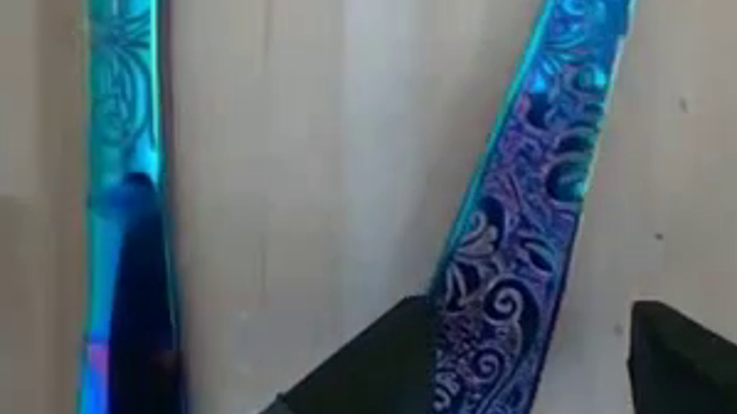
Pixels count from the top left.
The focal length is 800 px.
- What is the depth value of the spot at column 1, row 80?
[A] 201 mm
[B] 573 mm
[C] 119 mm
[D] 339 mm
- C
- How much distance separates the camera from the spot at column 168, row 294?
[A] 428 mm
[B] 819 mm
[C] 116 mm
[D] 223 mm
- C
- Estimate how far from the lens the spot at column 171, row 50 is.
[A] 214 mm
[B] 397 mm
[C] 115 mm
- C
- Measure how far the spot at column 171, row 50 and the spot at column 82, row 112 are from each other.
- 15 mm
- For this image, determine the depth of the spot at column 272, row 99.
[A] 114 mm
[B] 53 mm
[C] 12 mm
[D] 25 mm
- A
